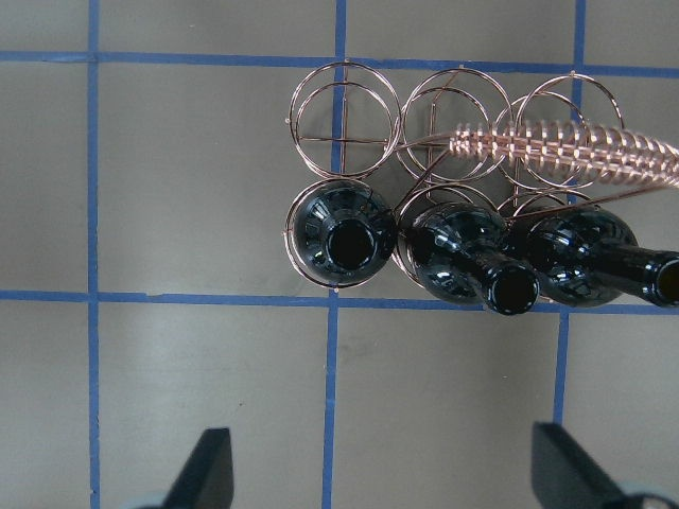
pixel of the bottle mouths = (352, 244)
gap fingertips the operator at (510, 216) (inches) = No operator in view.
